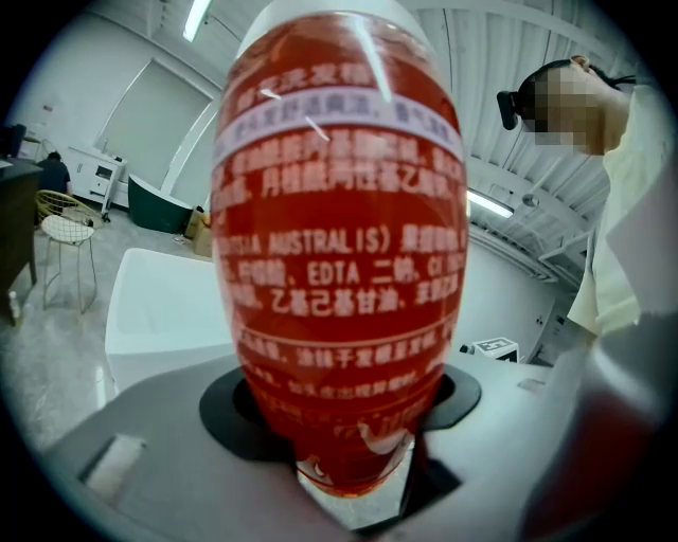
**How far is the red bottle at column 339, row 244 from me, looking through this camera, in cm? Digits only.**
6.2

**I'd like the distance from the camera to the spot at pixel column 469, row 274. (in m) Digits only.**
2.568

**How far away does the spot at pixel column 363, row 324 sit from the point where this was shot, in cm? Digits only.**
7.0

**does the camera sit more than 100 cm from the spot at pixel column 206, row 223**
Yes.

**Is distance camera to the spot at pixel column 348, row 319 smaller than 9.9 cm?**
Yes.

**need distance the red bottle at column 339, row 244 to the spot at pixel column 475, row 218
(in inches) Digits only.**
136.6

